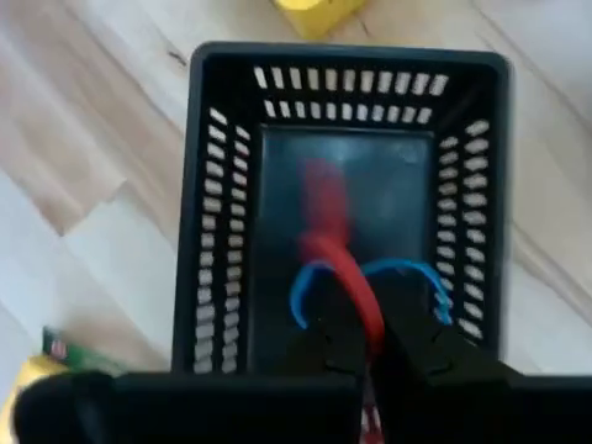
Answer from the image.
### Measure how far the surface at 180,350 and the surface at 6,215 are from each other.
approx. 0.133m

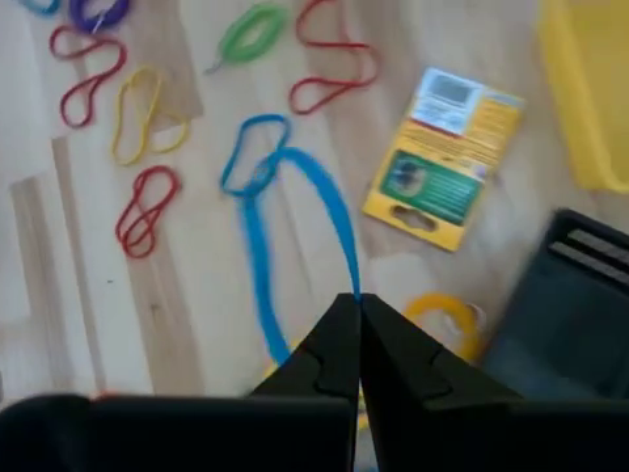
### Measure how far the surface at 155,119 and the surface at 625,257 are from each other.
approx. 0.338m

